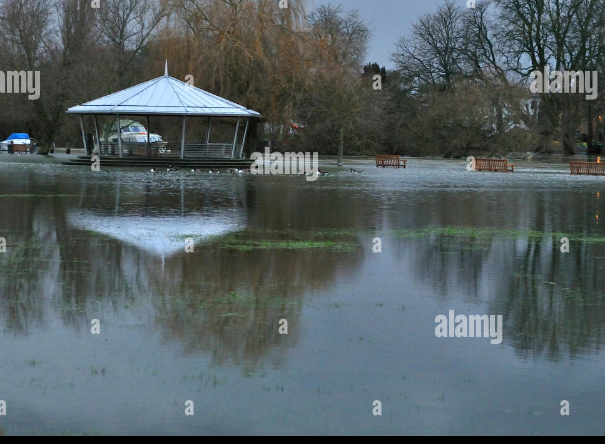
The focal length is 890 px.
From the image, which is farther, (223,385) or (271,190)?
(271,190)

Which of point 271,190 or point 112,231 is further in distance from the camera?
point 271,190

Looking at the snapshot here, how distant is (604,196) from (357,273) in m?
18.3

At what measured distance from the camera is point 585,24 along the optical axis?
6358 cm

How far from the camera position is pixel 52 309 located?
29.8 ft

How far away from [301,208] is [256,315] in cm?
1263

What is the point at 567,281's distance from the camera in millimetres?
11471

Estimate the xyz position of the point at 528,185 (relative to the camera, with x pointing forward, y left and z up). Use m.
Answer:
(33.31, -8.48, 1.36)

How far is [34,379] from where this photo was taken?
6.58 m

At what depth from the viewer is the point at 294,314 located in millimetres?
9137

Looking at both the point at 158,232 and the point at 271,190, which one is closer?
the point at 158,232

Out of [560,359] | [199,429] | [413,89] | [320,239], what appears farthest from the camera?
[413,89]

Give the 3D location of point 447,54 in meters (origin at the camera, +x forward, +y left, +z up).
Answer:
(74.99, -12.32, 14.18)

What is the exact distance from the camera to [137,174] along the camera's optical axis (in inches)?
1459

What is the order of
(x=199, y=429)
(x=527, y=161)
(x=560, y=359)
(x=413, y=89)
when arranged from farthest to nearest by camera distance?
(x=413, y=89) → (x=527, y=161) → (x=560, y=359) → (x=199, y=429)

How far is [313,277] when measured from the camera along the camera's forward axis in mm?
11393

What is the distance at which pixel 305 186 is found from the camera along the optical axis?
30.6 m

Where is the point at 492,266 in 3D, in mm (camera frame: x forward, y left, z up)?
(12616, -2683, -627)

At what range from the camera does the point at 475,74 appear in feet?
219

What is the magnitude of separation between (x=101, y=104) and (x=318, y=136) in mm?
24240

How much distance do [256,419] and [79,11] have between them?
60271 mm

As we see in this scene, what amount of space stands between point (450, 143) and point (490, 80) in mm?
5398
